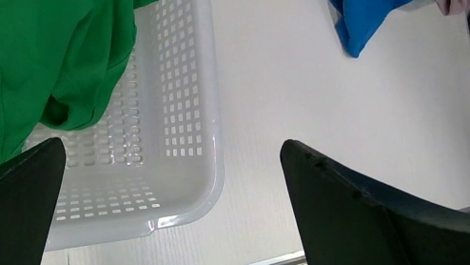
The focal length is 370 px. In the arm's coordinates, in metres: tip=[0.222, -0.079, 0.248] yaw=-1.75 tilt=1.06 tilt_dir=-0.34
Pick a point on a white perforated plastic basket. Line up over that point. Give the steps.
White perforated plastic basket: at (144, 172)
Where the gripper would land: (112, 153)
Gap right in the image ≈ 0.032 m
Gap up in the image ≈ -0.019 m
Image right, in the arm's axes = (cos(yaw), sin(yaw)) = (cos(-1.75), sin(-1.75)) = (-0.178, -0.984)
Image up, in the arm's axes = (-sin(yaw), cos(yaw)) = (0.984, -0.178)
Move = gap right · image right + gap up · image up = 0.032 · (-0.178, -0.984) + (-0.019) · (0.984, -0.178) = (-0.024, -0.028) m
Goal = tip + move = (0.222, -0.079) + (-0.024, -0.028) = (0.198, -0.107) m
Length of the move = √((-0.024)² + (-0.028)²) = 0.037 m
Already lined up (within 0.02 m)? 0.037 ≥ 0.02, so no
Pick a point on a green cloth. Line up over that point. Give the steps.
Green cloth: at (28, 0)
Where the gripper would land: (112, 153)
Gap right in the image ≈ -0.080 m
Gap up in the image ≈ 0.115 m
Image right, in the arm's axes = (cos(yaw), sin(yaw)) = (cos(-1.75), sin(-1.75)) = (-0.178, -0.984)
Image up, in the arm's axes = (-sin(yaw), cos(yaw)) = (0.984, -0.178)
Move = gap right · image right + gap up · image up = -0.080 · (-0.178, -0.984) + 0.115 · (0.984, -0.178) = (0.127, 0.058) m
Goal = tip + move = (0.222, -0.079) + (0.127, 0.058) = (0.349, -0.021) m
Length of the move = √(0.127² + 0.058²) = 0.140 m
Already lined up (within 0.02 m)? 0.140 ≥ 0.02, so no
